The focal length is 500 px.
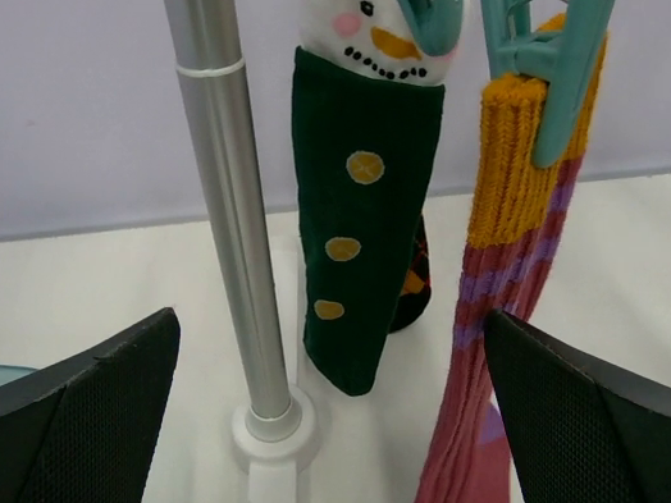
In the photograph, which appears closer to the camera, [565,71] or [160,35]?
[565,71]

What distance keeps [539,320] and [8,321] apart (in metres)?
0.446

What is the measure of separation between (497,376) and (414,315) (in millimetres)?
251

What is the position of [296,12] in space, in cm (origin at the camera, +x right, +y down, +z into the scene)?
(-3.3, -20.3, 43.0)

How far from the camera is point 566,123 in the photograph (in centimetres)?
10.9

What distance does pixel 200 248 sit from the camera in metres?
0.488

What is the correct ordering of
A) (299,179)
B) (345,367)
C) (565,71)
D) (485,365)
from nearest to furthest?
1. (565,71)
2. (485,365)
3. (299,179)
4. (345,367)

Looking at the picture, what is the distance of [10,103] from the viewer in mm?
456

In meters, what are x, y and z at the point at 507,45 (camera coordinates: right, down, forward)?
(0.038, -0.046, 0.111)

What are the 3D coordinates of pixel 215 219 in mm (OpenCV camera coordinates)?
(-48, -13, 201)

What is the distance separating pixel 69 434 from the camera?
0.088 metres

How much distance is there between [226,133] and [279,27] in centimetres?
30.2

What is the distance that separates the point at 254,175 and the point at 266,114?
0.311 meters

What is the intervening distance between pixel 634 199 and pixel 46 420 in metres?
0.558

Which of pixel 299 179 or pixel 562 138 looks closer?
pixel 562 138

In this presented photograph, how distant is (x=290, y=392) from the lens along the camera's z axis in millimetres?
328

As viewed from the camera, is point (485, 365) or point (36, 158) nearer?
point (485, 365)

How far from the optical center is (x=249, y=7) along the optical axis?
424mm

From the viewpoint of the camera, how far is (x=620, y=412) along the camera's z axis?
0.079 m

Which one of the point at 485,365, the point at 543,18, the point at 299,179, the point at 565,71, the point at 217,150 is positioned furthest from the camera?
the point at 543,18

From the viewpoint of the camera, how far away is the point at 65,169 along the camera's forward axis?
503 millimetres

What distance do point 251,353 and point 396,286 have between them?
0.084 m

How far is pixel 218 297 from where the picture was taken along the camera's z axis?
439 millimetres
